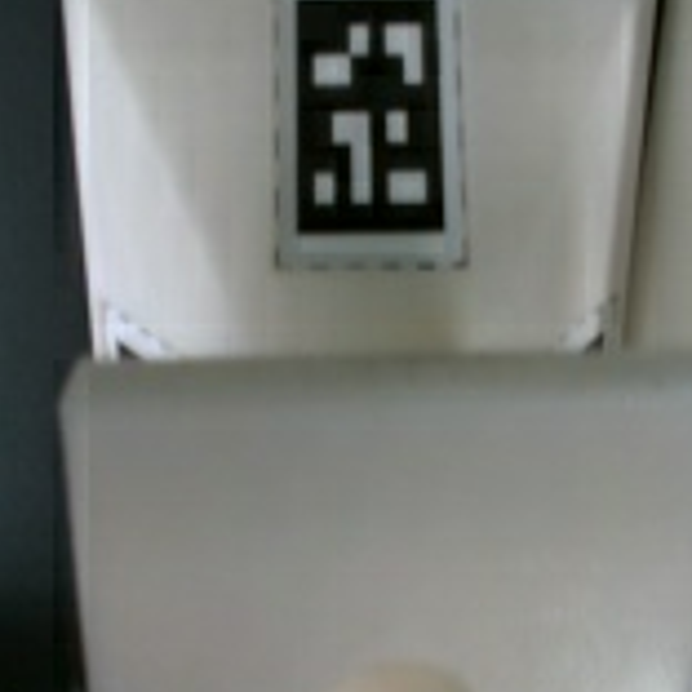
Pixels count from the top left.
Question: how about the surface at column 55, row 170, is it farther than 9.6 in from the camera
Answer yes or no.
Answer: No

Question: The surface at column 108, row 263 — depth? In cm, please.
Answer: About 9.1 cm

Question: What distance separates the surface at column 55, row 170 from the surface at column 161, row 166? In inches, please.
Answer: About 1.3 in

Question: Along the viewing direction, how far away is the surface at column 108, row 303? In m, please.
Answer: About 0.092 m

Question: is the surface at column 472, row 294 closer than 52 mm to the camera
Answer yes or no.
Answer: No

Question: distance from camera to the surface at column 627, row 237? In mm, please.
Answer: About 96 mm

